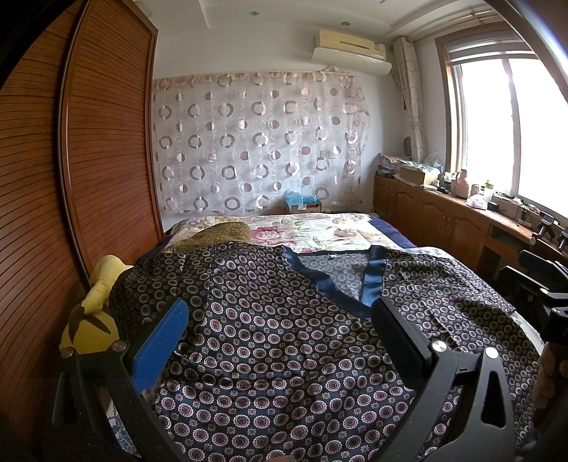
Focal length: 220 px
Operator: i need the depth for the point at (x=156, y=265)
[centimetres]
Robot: Roughly 32.2 centimetres.
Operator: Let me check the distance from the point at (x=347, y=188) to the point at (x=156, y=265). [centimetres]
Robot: Roughly 217.5 centimetres.
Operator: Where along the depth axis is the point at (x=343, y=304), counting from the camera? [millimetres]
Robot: Roughly 325 millimetres.
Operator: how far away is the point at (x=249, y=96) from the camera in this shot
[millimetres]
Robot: Roughly 1762 millimetres.
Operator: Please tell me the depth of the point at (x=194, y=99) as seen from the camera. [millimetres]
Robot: Roughly 1704 millimetres.
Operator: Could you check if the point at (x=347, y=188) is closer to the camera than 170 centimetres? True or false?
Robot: False.
